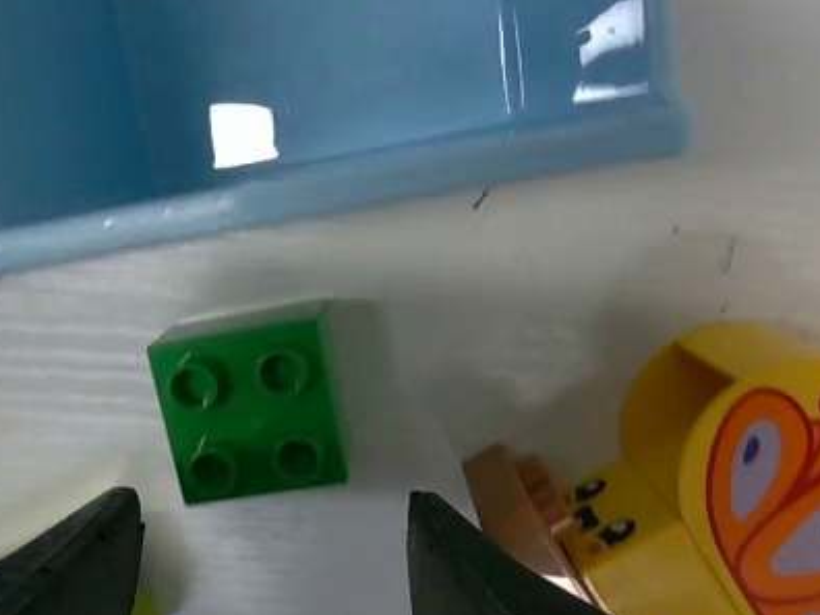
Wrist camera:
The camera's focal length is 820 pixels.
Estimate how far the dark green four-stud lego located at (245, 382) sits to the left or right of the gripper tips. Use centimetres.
Estimate: 0.4 centimetres left.

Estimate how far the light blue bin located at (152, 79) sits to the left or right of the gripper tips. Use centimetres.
Estimate: 2.2 centimetres left.

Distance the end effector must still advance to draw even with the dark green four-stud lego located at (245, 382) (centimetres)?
1.6 centimetres in the pointing direction.

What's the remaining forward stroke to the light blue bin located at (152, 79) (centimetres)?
I'd say 5.8 centimetres.

